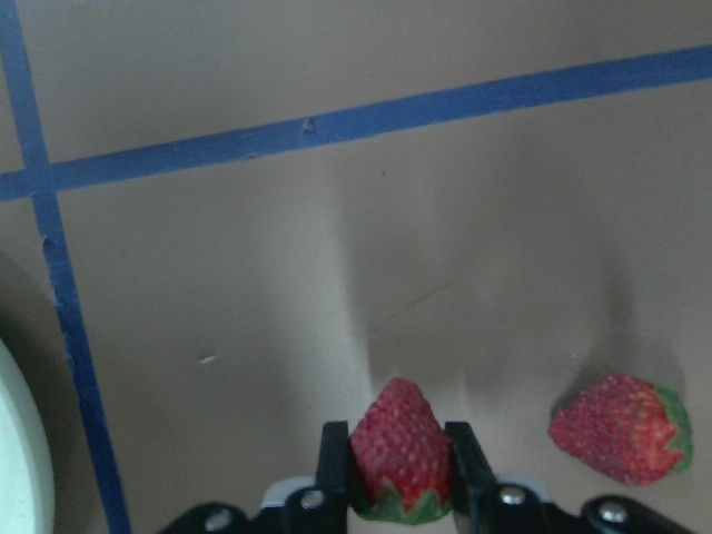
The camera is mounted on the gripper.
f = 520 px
<question>How far does the red strawberry @ column 401, row 447 sit from the gripper fingertips?
A) 1.2cm
B) 2.3cm
C) 4.4cm
D) 8.4cm</question>
<answer>B</answer>
